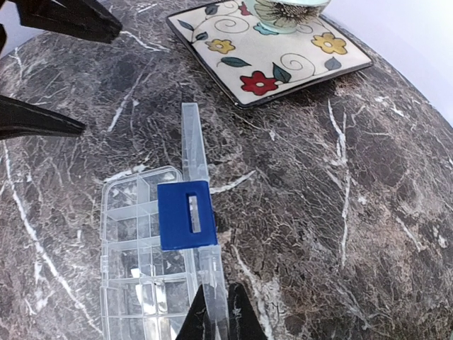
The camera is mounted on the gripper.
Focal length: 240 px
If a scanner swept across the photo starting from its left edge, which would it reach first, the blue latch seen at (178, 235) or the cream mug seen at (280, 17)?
the blue latch
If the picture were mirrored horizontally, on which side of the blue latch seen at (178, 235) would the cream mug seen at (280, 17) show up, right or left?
left
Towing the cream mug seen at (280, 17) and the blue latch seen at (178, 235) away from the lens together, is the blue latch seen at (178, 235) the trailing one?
yes
